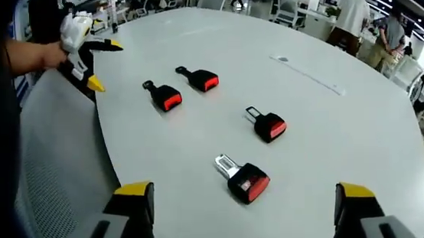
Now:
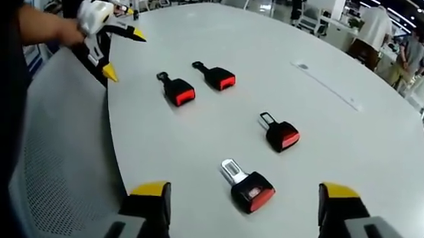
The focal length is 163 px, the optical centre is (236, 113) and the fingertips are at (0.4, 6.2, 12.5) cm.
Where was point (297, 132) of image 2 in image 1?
[283, 122]
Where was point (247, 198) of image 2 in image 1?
[244, 189]
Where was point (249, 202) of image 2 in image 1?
[246, 192]
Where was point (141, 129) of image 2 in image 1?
[133, 137]
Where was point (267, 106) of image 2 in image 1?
[252, 101]
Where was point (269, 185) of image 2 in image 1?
[262, 174]
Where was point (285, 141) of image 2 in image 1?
[273, 131]
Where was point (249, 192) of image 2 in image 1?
[245, 183]
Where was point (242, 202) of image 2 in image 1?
[239, 193]
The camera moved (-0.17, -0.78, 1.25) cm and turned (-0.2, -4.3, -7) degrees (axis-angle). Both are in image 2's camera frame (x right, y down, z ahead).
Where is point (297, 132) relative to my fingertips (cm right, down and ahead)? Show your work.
Same point in image 1: (283, 122)
Lens distortion: small
With the camera's turn undone = (283, 122) rotated by (0.2, 4.3, 7) degrees = (295, 128)
Shift in y = 128 - 132 = -4 px, too small to triangulate
Depth by eye ~ 27.5 cm
Right of the camera ~ 10.8 cm
Down from the camera ~ 3.4 cm
Offset = (right, down, depth) - fingertips = (10.8, 3.4, 27.5) - (0.4, 6.2, 12.5) = (10.4, -2.8, 15.0) cm
Between the fingers? no
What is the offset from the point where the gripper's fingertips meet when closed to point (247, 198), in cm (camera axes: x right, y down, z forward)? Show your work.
Same point in image 1: (244, 189)
Lens distortion: too large to triangulate
Depth by eye ~ 18.9 cm
Right of the camera ~ 1.4 cm
Down from the camera ~ 10.9 cm
Offset = (right, down, depth) - fingertips = (1.4, 10.9, 18.9) - (0.4, 6.2, 12.5) = (1.0, 4.7, 6.4) cm
Between the fingers? no
